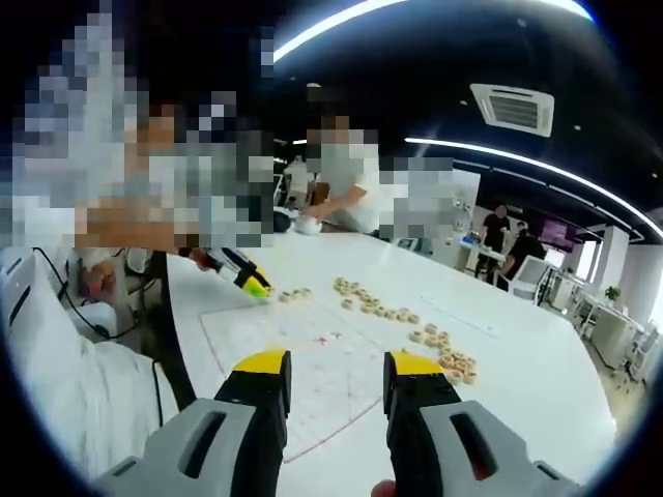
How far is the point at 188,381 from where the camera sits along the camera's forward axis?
0.593 feet

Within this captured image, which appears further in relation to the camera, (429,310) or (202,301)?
(429,310)

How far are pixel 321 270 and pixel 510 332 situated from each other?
0.601m

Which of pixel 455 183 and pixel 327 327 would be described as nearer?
pixel 327 327

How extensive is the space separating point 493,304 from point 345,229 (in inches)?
39.18

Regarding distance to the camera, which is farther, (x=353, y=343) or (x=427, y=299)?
(x=427, y=299)

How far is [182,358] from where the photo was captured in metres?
0.209

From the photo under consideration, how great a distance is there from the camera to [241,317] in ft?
1.117

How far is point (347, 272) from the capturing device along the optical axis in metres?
0.675

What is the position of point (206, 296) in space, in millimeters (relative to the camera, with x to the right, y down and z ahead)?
(-253, 92, 365)

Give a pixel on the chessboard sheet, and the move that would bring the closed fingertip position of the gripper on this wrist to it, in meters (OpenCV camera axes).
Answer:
(300,357), offset (-0.063, 0.102, 0.159)

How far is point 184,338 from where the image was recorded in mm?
245

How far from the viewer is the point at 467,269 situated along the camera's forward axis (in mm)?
3522

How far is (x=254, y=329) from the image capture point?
319mm

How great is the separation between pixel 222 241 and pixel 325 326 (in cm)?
24.1

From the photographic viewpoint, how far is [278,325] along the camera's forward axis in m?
0.347

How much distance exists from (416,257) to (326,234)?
0.495 m

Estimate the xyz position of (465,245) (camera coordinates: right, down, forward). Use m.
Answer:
(2.029, -0.054, 3.007)
